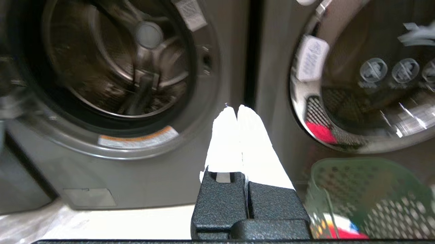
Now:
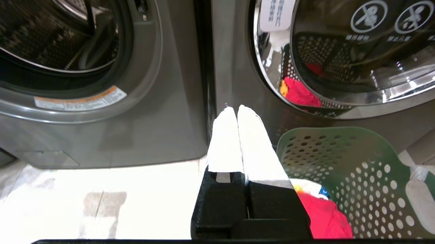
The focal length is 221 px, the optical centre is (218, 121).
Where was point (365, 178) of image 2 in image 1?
[392, 208]
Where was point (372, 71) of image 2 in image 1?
[381, 111]
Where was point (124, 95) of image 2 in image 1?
[176, 134]
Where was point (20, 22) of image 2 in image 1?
[85, 81]
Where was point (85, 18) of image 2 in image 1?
[131, 79]
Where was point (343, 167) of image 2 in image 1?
[368, 201]
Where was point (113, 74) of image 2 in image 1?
[172, 116]
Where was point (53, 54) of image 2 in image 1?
[107, 104]
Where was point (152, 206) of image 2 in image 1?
out of view
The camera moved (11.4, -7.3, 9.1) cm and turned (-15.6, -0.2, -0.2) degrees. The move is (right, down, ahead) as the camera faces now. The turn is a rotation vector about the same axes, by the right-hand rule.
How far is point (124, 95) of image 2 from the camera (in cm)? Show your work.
In image 1: (176, 134)
Lens distortion: small
With the camera's turn undone = (176, 134) rotated by (15.6, 0.2, 0.2) degrees = (176, 73)
Disparity in x = 176 - 124 = 52 px
Pixels from centre = 176 - 218 = -42 px
Depth = (focal length · move right - pixels from centre · move ahead) / disparity = (221 · 11.4 - (-42) · 9.1) / 52 = (2519.4 - (-382.2)) / 52 = 2901.6 / 52 = 55.8 cm
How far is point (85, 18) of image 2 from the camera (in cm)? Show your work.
In image 1: (131, 79)
Lens distortion: small
With the camera's turn undone = (131, 79) rotated by (15.6, 0.2, 0.2) degrees = (124, 11)
Disparity in x = 124 - 85 = 39 px
Pixels from centre = 124 - 218 = -94 px
Depth = (focal length · move right - pixels from centre · move ahead) / disparity = (221 · 11.4 - (-94) · 9.1) / 39 = (2519.4 - (-855.4)) / 39 = 3374.8 / 39 = 86.5 cm
